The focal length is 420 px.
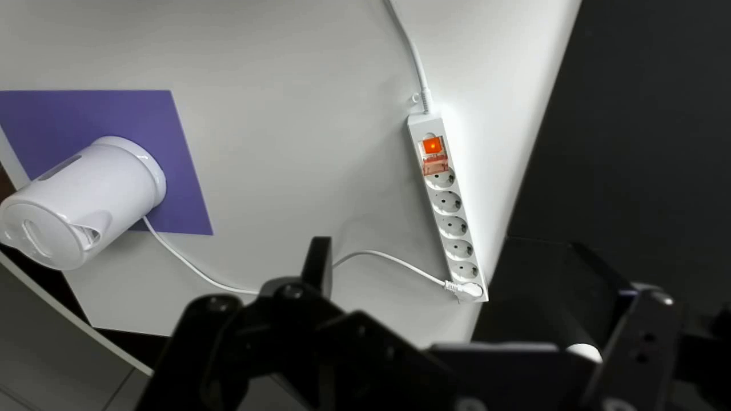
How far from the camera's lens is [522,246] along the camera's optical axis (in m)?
0.658

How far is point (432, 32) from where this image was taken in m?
0.510

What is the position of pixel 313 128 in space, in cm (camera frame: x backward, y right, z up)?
(-60.6, -7.8, 11.5)

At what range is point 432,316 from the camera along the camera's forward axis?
30.40 inches

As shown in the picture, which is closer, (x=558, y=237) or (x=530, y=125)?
(x=530, y=125)

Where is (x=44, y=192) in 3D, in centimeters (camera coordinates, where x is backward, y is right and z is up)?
(-53.9, -41.5, 1.9)

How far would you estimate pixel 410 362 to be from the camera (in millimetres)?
82

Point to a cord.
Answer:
(371, 252)

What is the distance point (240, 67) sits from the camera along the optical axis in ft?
1.880

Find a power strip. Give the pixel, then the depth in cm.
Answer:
(451, 213), 59.7 cm

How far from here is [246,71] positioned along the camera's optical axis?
0.576m

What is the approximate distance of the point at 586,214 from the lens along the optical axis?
611 millimetres

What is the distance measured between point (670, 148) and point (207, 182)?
0.673 m

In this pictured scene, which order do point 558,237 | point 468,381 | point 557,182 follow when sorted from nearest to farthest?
1. point 468,381
2. point 557,182
3. point 558,237

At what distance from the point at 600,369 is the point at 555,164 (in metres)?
0.549

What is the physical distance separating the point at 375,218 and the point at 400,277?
0.421ft

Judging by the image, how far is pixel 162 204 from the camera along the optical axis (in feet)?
2.391

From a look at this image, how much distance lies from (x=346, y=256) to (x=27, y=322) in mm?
1240
